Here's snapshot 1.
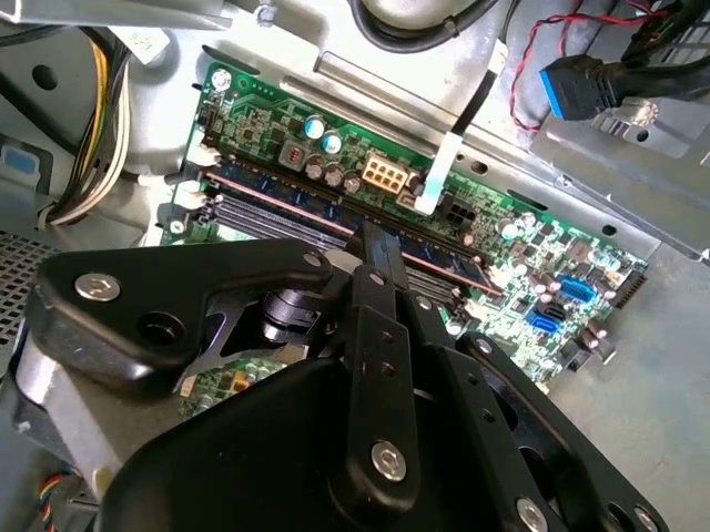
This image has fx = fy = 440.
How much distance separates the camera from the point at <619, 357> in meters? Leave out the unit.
0.242

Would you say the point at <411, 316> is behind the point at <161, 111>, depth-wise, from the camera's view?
No.

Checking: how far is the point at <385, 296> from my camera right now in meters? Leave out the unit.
0.115

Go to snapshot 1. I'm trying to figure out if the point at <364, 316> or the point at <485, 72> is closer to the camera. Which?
point at <364, 316>

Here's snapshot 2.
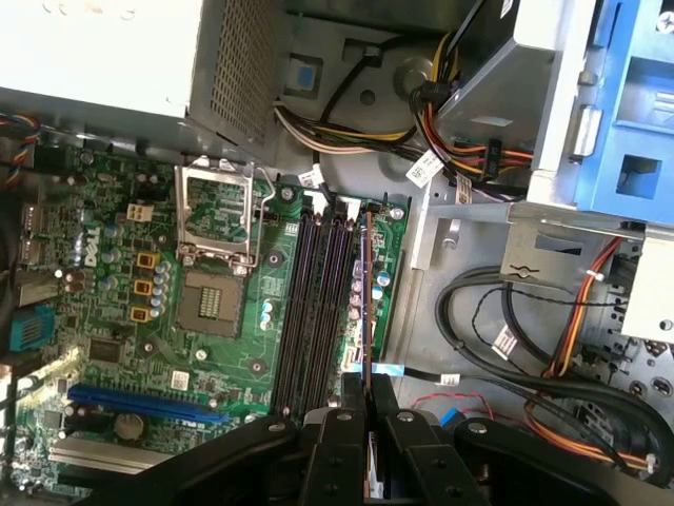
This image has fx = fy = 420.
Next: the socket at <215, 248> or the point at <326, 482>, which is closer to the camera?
point at <326, 482>

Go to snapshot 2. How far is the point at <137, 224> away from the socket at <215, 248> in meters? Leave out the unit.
0.056

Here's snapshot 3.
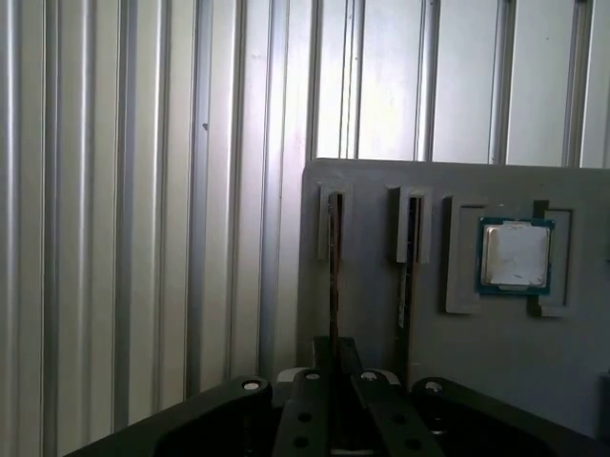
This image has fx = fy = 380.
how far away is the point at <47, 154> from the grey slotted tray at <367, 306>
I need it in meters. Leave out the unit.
0.188

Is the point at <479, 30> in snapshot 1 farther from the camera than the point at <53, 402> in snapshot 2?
No.

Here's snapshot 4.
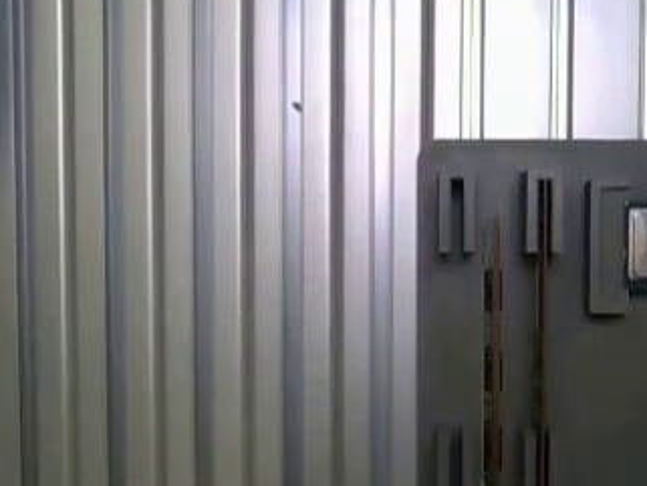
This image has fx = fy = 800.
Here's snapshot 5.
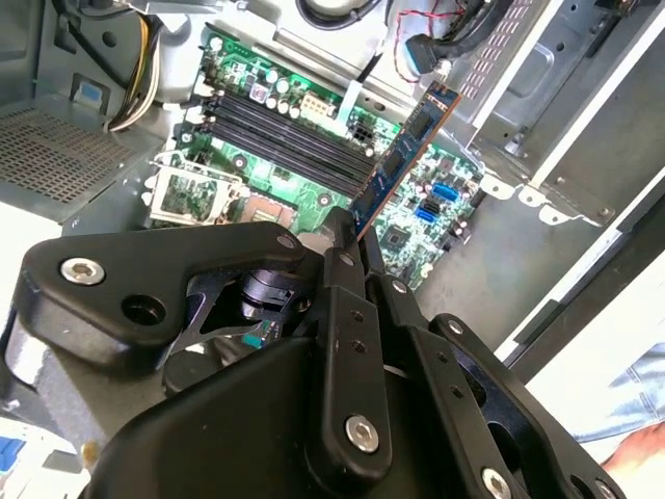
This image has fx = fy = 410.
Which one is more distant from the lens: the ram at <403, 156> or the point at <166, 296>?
ram at <403, 156>

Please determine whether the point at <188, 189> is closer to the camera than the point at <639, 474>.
Yes.

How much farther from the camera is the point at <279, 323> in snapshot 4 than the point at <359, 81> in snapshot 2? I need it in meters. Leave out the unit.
0.085

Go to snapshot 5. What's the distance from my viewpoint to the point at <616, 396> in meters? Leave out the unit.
0.779

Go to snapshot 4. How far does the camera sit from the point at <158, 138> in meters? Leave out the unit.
0.366

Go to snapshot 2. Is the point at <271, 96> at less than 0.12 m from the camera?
No.

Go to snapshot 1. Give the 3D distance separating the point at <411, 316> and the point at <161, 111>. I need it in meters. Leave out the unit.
0.155

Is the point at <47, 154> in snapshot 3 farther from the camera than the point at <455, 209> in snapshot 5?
No.

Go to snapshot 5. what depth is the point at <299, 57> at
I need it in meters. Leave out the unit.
0.298

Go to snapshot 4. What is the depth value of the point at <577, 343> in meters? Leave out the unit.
0.333

